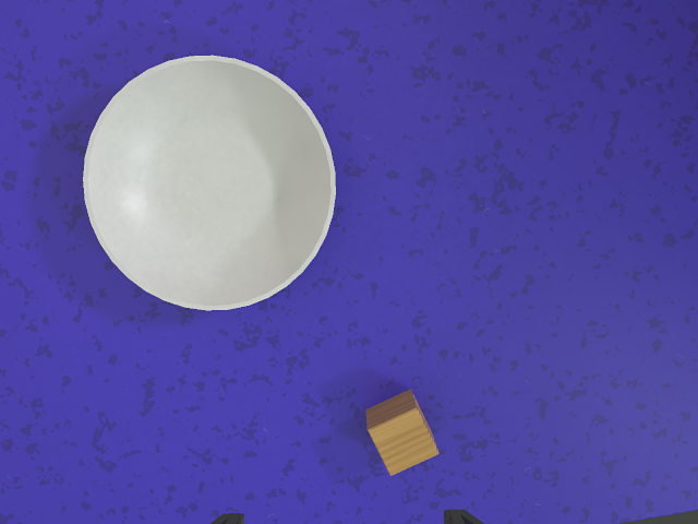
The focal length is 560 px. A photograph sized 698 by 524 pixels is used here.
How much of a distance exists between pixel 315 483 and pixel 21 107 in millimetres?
327

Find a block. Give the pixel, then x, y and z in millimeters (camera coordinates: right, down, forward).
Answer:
(400, 432), at (34, 111, 360)

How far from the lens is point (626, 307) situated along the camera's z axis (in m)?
0.386

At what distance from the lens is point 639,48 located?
0.365 meters

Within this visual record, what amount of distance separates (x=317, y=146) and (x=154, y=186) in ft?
0.378

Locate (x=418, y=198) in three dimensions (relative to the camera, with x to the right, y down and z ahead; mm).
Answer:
(47, -43, 377)

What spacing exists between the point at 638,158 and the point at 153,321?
0.349m

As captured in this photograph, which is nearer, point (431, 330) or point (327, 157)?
point (327, 157)

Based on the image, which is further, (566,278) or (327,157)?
(566,278)

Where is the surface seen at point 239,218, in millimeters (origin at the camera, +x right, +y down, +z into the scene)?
(-74, -29, 374)

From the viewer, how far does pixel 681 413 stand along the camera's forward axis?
0.395 m

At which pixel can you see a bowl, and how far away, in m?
(209,182), 0.371 m

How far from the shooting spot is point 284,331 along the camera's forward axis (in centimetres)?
38.8

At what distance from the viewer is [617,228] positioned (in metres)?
0.379

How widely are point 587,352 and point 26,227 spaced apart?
39.7cm

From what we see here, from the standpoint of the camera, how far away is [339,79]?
0.367 metres

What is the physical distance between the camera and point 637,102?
0.369 metres

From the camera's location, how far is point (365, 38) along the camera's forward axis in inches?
14.34

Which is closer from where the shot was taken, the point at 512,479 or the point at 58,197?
the point at 58,197
